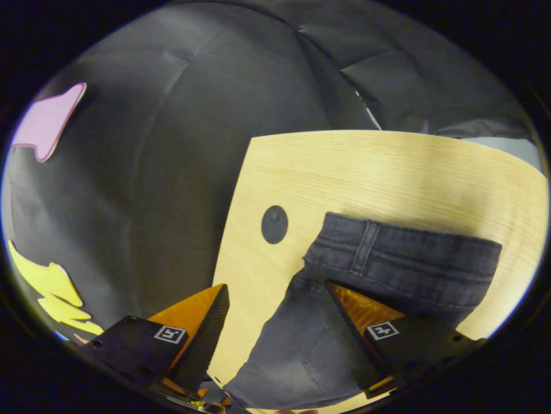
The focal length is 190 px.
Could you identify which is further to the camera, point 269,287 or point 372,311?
point 269,287

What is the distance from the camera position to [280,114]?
363 millimetres

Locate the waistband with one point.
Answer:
(409, 259)

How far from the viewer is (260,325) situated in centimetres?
23.5

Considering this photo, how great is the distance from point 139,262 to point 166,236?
9.1 cm

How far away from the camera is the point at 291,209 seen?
0.767ft

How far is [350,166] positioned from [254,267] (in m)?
0.213

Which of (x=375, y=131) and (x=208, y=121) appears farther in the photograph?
(x=208, y=121)

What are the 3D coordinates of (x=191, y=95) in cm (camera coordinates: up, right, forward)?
(24.4, -15.9, 26.1)

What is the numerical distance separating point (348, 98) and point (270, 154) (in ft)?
1.484

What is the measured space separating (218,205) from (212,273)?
18.8 centimetres

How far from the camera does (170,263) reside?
32.3 centimetres

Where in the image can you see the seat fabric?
[294, 345]

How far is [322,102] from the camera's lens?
389 millimetres

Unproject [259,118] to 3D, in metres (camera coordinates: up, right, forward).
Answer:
(0.213, -0.033, 0.349)

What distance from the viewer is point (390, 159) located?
14.4 cm

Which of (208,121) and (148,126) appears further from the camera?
(208,121)

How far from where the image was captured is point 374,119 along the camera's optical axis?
0.603 metres

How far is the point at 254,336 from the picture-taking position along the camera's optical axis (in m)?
0.243
